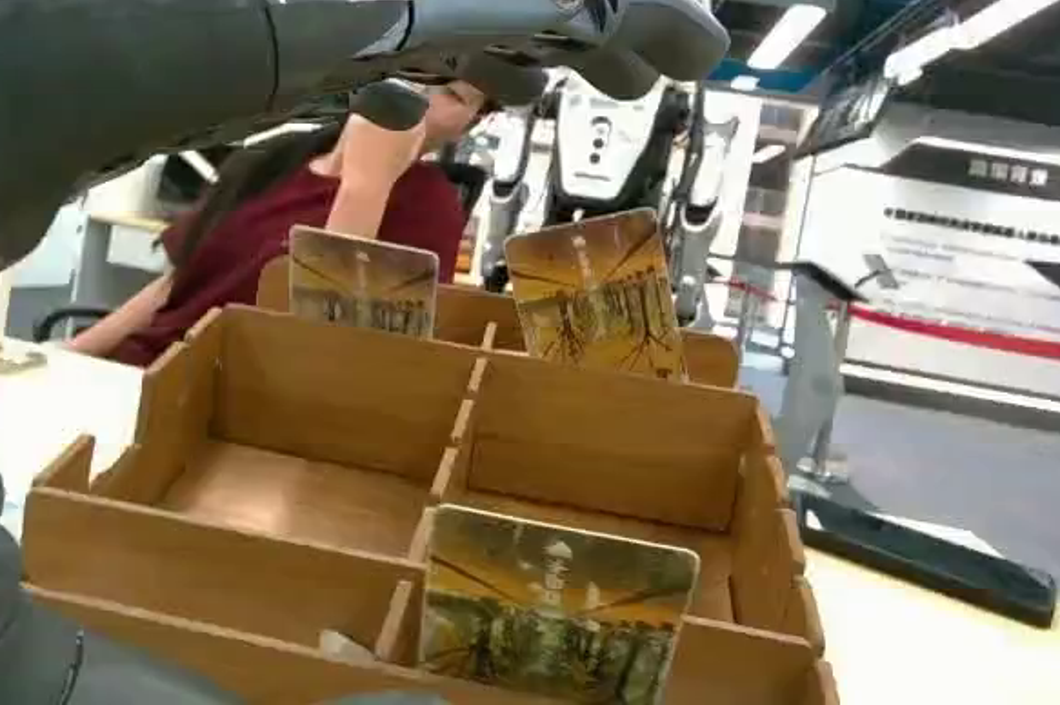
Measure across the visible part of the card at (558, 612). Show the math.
Physical size ≈ 5.3 cm
Edges: (425, 586), (675, 635)
Size in pixels = √((675 - 425)² + (635 - 586)²) = 255 px
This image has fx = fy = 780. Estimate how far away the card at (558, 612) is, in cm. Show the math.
Depth = focal length · physical size / size in pixels = 780 · 5.3 / 255 = 16.2 cm
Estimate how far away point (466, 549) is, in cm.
16.1
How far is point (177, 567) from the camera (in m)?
0.19
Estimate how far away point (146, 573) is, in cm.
18.9
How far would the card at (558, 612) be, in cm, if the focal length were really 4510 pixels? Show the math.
Depth = focal length · physical size / size in pixels = 4510 · 5.3 / 255 = 93.7 cm
